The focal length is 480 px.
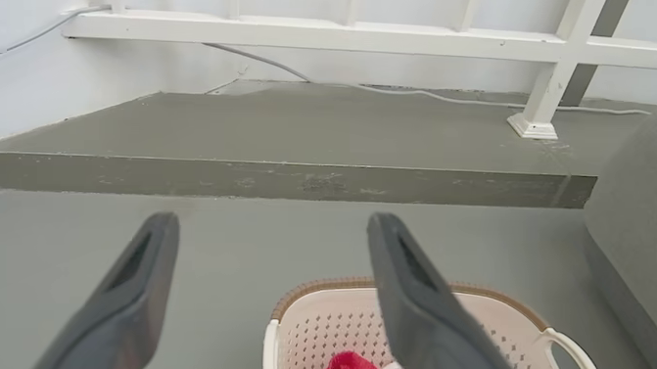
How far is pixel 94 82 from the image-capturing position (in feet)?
2.55

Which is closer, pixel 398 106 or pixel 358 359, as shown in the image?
pixel 358 359

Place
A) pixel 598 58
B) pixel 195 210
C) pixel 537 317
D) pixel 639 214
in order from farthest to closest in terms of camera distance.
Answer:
pixel 598 58
pixel 195 210
pixel 639 214
pixel 537 317

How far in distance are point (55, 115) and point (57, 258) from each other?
27.0 centimetres

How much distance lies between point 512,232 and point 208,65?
63.9 cm

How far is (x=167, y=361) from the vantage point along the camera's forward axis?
1.714 feet

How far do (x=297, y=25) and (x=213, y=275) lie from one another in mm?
405

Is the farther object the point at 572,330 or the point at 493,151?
the point at 493,151

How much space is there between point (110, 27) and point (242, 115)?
0.866ft

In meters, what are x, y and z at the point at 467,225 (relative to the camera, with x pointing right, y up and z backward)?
(0.218, -0.065, -0.800)

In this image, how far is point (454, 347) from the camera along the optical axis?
75 mm

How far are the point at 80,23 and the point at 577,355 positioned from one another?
0.76 m

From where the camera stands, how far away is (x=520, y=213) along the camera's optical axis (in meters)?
0.84

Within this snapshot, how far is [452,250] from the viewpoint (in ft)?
2.44

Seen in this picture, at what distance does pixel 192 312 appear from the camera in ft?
1.91

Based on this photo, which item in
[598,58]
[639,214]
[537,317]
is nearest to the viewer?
[537,317]

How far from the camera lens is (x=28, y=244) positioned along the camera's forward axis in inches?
24.52

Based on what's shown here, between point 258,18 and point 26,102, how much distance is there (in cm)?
39.2

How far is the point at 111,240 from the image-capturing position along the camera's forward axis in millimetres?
654

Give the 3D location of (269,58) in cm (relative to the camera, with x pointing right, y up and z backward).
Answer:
(-12.2, 25.8, -97.3)

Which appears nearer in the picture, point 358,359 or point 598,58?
point 358,359

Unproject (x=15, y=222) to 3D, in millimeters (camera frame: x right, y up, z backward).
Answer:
(-470, -56, -652)

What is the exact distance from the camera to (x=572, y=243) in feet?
2.60
